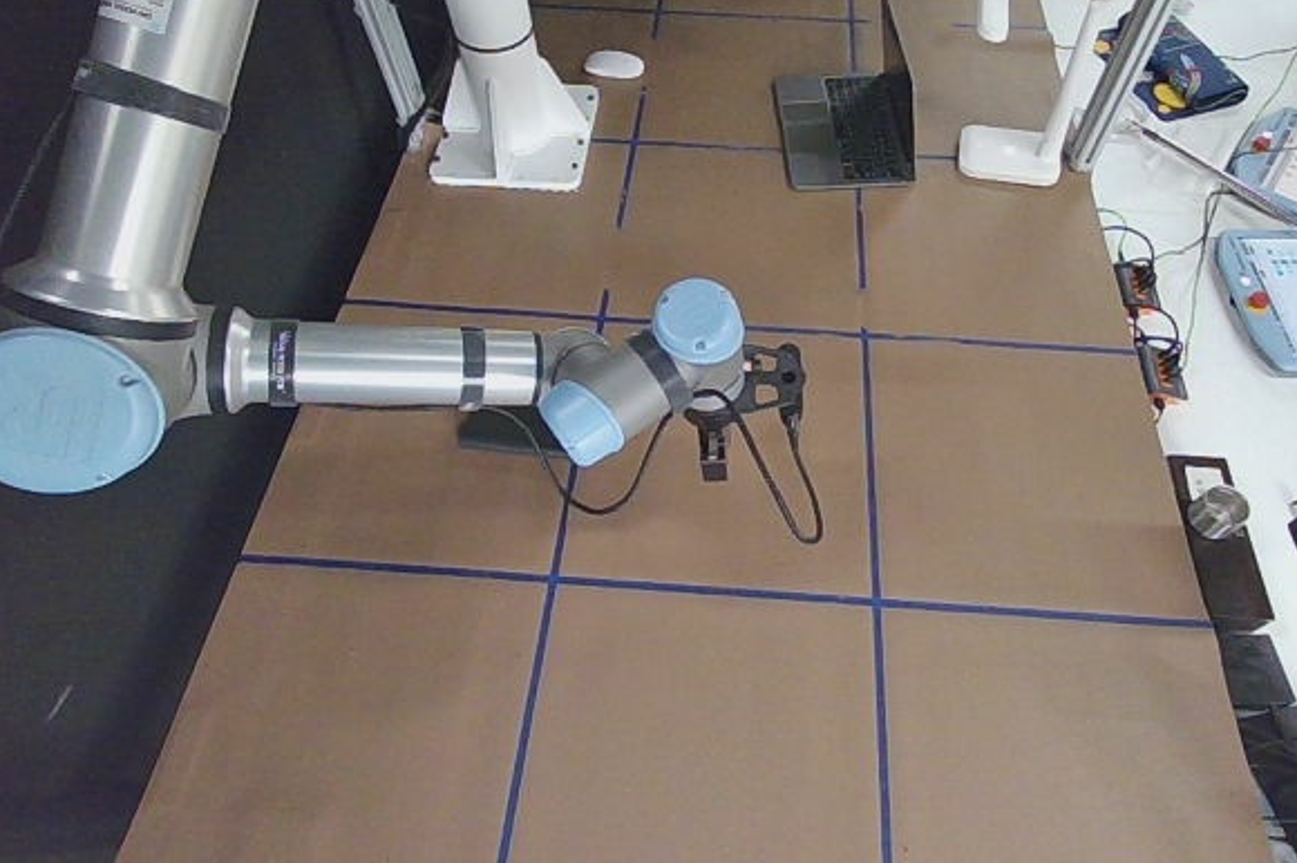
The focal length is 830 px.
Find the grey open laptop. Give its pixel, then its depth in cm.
(859, 128), 149.5 cm
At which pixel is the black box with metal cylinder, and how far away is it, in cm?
(1215, 510), 108.3 cm
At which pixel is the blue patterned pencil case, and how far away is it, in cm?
(1186, 77), 170.9 cm
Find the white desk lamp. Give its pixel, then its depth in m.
(993, 155), 1.434 m
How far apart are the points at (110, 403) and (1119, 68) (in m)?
1.354
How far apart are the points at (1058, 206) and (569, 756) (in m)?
1.122
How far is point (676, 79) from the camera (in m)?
1.574
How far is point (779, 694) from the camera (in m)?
0.948
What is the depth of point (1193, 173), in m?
1.566
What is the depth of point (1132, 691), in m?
0.946
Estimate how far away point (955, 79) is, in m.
1.585
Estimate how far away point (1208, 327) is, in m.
1.376
